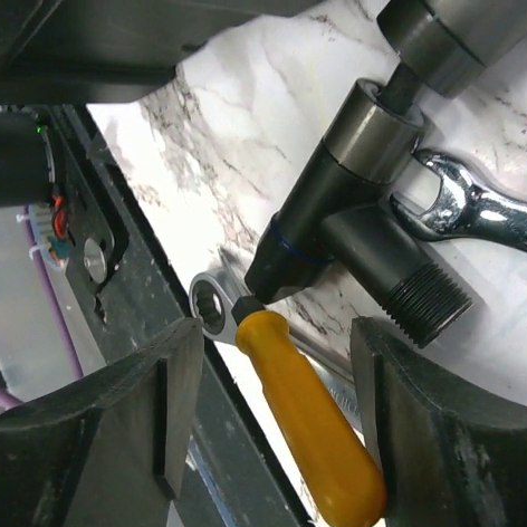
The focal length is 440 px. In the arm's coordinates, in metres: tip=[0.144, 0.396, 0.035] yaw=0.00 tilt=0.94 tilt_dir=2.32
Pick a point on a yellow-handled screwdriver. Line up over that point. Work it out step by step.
Yellow-handled screwdriver: at (341, 473)
Where the gripper would land: (277, 328)
Gap right in the image ≈ 0.049 m
Gap up in the image ≈ -0.014 m
Image right, in the arm's axes = (cos(yaw), sin(yaw)) = (cos(0.00), sin(0.00)) = (1.000, 0.000)
Image up, in the arm's axes = (-sin(yaw), cos(yaw)) = (0.000, 1.000)
Move = gap right × image right + gap up × image up = 0.049 × (1.000, 0.000) + (-0.014) × (0.000, 1.000) = (0.049, -0.014) m
Target = tip + move = (0.144, 0.396) + (0.049, -0.014) = (0.193, 0.382) m
Distance to move = √(0.049² + (-0.014)²) = 0.051 m
Lined up before the move (within 0.02 m)? 0.051 ≥ 0.02, so no
